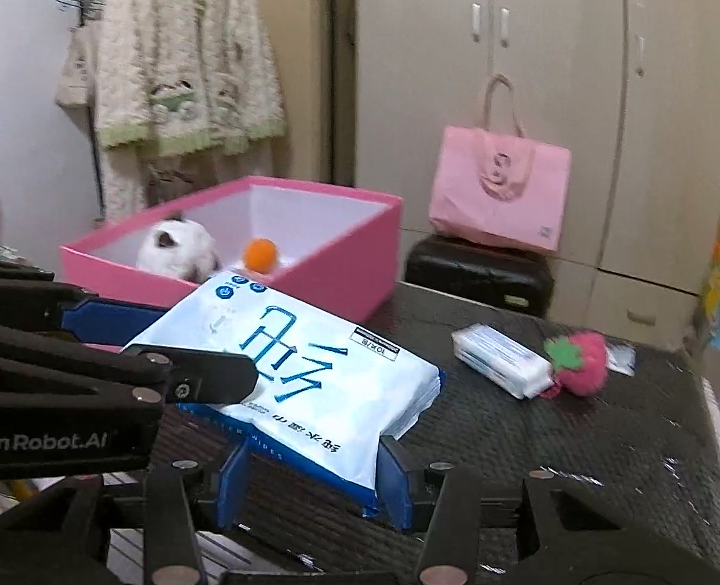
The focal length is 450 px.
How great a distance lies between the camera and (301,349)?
7.02 inches

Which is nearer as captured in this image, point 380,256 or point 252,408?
point 252,408

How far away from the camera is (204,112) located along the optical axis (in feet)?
3.43

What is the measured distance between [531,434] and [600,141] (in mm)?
954

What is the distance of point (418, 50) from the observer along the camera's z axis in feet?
3.41

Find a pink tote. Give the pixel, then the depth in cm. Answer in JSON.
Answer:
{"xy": [501, 191], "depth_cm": 100.5}

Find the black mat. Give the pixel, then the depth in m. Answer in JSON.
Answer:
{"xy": [589, 441], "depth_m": 0.307}

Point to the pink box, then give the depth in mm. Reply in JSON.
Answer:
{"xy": [346, 276], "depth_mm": 380}

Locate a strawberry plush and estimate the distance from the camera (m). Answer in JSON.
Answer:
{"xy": [583, 368], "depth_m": 0.346}

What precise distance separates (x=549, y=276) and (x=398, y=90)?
23.43 inches

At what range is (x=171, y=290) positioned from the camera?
271 mm

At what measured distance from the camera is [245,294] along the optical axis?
193 millimetres

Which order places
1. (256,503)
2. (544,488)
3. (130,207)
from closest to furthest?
(544,488) → (256,503) → (130,207)

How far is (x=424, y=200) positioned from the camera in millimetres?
1194

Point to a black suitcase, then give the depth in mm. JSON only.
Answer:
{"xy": [480, 276], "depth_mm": 997}

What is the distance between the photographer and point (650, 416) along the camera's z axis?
0.33m

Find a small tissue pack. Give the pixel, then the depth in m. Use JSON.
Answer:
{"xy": [504, 359], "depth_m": 0.373}

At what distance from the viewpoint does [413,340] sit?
43.2 cm

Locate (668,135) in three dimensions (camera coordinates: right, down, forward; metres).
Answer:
(0.787, -0.420, 0.907)

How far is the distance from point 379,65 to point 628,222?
755 mm

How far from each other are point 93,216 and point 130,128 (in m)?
0.77

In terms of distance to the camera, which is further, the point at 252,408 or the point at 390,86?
the point at 390,86

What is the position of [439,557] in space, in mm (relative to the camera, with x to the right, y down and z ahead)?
(13, 38, 58)
